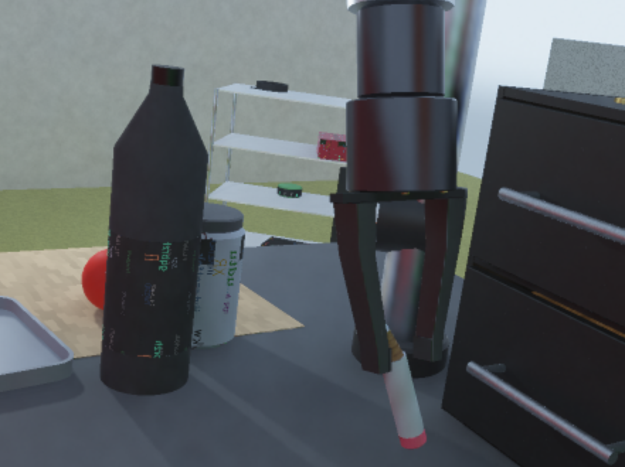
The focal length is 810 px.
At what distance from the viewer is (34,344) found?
0.86 metres

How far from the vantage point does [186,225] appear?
758 millimetres

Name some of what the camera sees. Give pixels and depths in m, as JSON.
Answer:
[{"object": "bottle", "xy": [153, 242], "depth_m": 0.748}]

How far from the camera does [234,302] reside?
0.91 m

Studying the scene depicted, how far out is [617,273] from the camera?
24.68 inches

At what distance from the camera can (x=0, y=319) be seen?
91.2 cm

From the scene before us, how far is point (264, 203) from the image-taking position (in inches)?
102.86

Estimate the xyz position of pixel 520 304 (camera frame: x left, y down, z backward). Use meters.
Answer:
(-0.185, 0.064, -0.718)

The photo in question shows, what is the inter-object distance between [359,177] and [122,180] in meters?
0.33

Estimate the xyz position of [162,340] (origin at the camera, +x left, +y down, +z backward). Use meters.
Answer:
(0.143, 0.102, -0.778)

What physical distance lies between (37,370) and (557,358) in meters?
0.48

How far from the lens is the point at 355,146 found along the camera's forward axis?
1.583 feet

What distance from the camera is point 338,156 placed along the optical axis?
2533 millimetres
